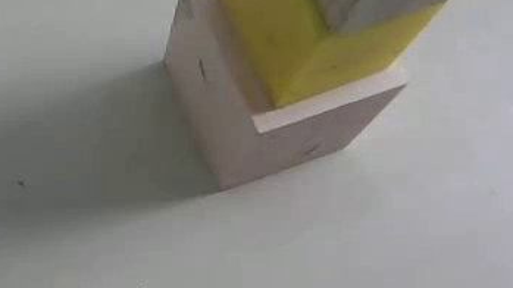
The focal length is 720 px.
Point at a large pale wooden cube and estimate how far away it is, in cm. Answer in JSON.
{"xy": [250, 141], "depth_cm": 32.4}
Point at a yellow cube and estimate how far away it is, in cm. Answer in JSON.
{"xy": [303, 60], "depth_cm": 27.7}
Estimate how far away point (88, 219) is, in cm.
36.3
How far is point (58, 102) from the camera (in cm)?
37.7
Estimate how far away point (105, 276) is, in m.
0.36
